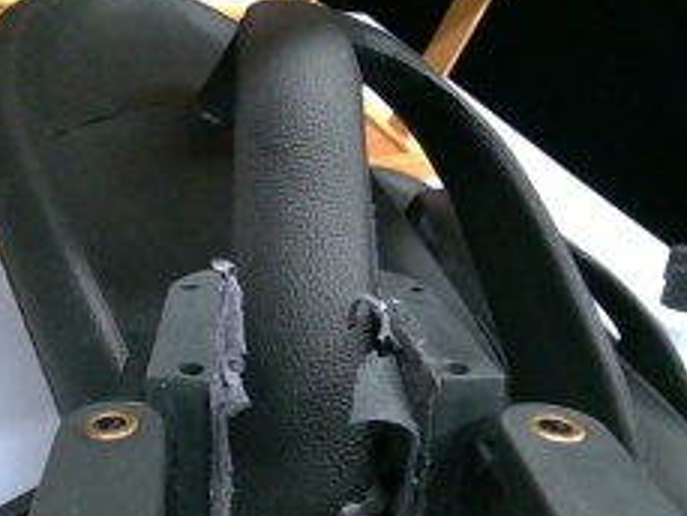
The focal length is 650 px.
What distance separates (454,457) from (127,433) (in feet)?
0.129

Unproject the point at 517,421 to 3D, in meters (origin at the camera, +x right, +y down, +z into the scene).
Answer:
(0.019, 0.018, 0.074)

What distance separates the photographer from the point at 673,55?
1168mm

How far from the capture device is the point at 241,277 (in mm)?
107

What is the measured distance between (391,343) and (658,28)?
4.080 ft

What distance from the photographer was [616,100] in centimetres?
123.6

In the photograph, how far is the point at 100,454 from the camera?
6.1 centimetres

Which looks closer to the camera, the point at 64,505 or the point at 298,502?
the point at 64,505

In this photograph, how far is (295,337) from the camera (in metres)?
0.096

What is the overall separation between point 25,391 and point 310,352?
6.46 inches

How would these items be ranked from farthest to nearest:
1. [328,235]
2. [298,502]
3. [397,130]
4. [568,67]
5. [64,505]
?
1. [568,67]
2. [397,130]
3. [328,235]
4. [298,502]
5. [64,505]

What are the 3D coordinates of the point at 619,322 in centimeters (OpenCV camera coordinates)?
(13.3, 3.2, 34.2)

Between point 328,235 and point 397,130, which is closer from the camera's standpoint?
point 328,235

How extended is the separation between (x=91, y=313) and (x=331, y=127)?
61 mm

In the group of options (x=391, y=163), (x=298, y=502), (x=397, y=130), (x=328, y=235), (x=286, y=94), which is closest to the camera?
(x=298, y=502)

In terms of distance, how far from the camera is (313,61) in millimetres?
151

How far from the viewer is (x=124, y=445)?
0.205 feet

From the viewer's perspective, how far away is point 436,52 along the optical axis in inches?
17.69

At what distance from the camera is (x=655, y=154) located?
4.005 ft

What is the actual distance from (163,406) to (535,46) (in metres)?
1.335

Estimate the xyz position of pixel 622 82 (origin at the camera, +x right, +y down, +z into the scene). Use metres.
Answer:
(0.472, -0.300, 1.223)

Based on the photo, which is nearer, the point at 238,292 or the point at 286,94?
the point at 238,292
